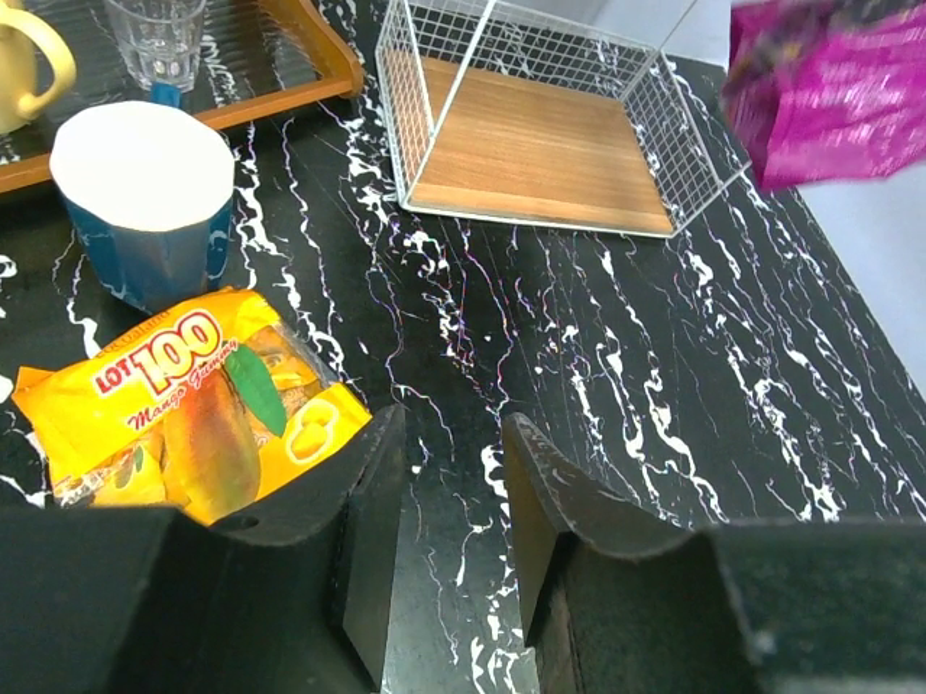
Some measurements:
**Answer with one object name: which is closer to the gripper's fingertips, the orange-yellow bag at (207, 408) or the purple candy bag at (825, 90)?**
The orange-yellow bag

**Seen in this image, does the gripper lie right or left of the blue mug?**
Right

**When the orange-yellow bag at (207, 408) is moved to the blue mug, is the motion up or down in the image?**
Up

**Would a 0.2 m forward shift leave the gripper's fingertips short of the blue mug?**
No

